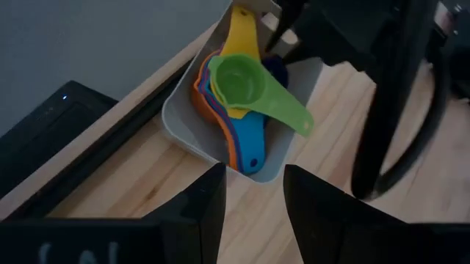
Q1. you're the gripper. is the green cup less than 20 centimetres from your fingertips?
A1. Yes.

